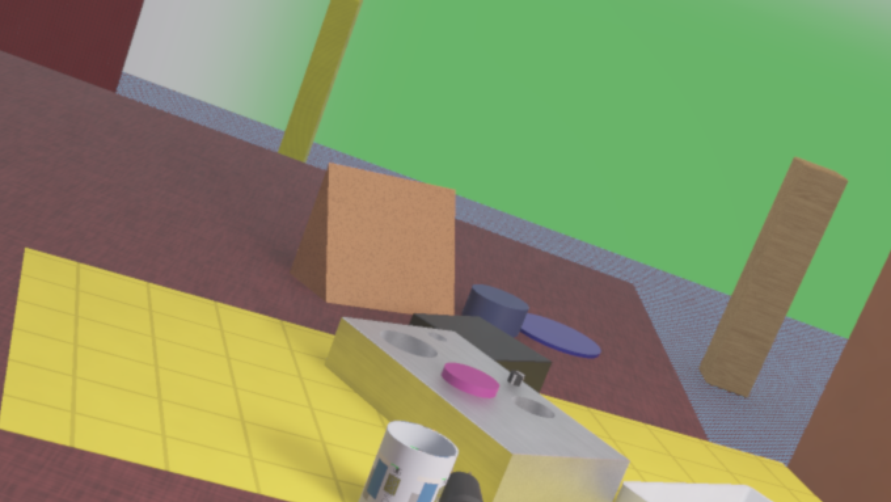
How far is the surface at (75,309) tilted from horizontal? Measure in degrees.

Approx. 0°.

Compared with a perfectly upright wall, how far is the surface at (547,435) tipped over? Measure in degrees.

Approx. 90°.

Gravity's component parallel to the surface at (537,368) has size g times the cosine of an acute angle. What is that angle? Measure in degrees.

Approx. 1°.

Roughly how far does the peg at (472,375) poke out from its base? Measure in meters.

Approx. 0.007 m.

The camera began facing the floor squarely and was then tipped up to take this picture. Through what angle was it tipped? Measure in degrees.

Approx. 78°.

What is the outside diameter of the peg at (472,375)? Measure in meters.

Approx. 0.042 m.

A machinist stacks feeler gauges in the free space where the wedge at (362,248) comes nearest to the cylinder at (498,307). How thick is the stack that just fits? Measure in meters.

Approx. 0.019 m.

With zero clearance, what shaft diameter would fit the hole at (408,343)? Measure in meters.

Approx. 0.045 m.

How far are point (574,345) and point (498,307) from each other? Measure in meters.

Approx. 0.103 m.

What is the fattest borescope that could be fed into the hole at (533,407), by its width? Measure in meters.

Approx. 0.033 m.

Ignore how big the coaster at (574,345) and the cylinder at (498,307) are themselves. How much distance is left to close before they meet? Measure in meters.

Approx. 0.004 m.

